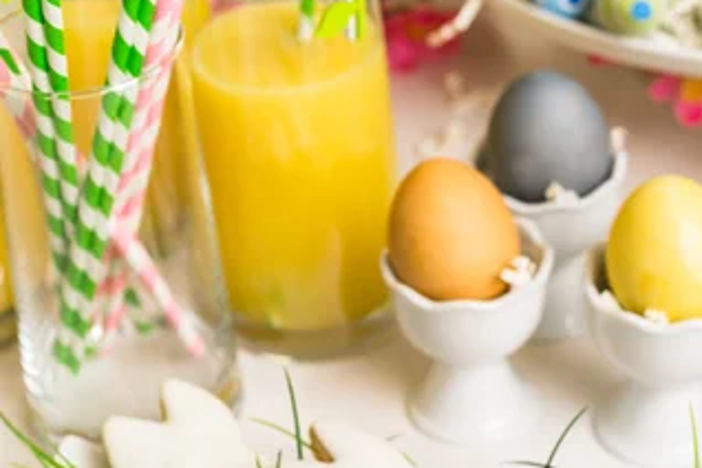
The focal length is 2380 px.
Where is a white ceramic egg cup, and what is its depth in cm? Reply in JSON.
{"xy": [473, 354], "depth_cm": 82.3}
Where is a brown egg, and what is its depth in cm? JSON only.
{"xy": [451, 232], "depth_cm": 80.0}
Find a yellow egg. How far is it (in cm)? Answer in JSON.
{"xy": [674, 252], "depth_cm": 78.8}
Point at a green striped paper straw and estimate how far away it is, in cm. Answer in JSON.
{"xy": [109, 144], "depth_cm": 77.0}
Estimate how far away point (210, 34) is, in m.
0.859
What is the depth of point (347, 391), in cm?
87.5
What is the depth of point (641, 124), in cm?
102.4
